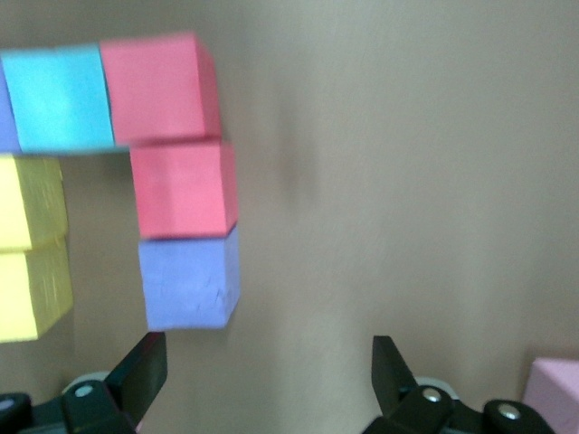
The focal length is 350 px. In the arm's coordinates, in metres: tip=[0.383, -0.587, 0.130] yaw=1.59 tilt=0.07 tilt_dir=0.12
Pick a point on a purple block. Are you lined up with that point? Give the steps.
Purple block: at (190, 275)
Spot straight below the gripper: (279, 269)
Error right in the picture ≈ -0.058 m
Error up in the picture ≈ 0.015 m
Picture right, in the arm's axes = (cos(yaw), sin(yaw)) = (cos(1.59), sin(1.59)) = (-0.019, 1.000)
Picture up, in the arm's axes = (-sin(yaw), cos(yaw)) = (-1.000, -0.019)
Move = error right × picture right + error up × picture up = -0.058 × (-0.019, 1.000) + 0.015 × (-1.000, -0.019) = (-0.014, -0.058) m
Target = tip + move = (0.383, -0.587) + (-0.014, -0.058) = (0.369, -0.645) m
Distance to move = √((-0.014)² + (-0.058)²) = 0.060 m
Lined up (within 0.02 m)? 0.060 ≥ 0.02, so no
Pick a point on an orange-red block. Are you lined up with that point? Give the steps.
Orange-red block: at (185, 185)
Spot straight below the gripper: (279, 269)
Error right in the picture ≈ -0.057 m
Error up in the picture ≈ 0.075 m
Picture right, in the arm's axes = (cos(yaw), sin(yaw)) = (cos(1.59), sin(1.59)) = (-0.019, 1.000)
Picture up, in the arm's axes = (-sin(yaw), cos(yaw)) = (-1.000, -0.019)
Move = error right × picture right + error up × picture up = -0.057 × (-0.019, 1.000) + 0.075 × (-1.000, -0.019) = (-0.074, -0.058) m
Target = tip + move = (0.383, -0.587) + (-0.074, -0.058) = (0.309, -0.645) m
Distance to move = √((-0.074)² + (-0.058)²) = 0.094 m
Lined up (within 0.02 m)? 0.094 ≥ 0.02, so no
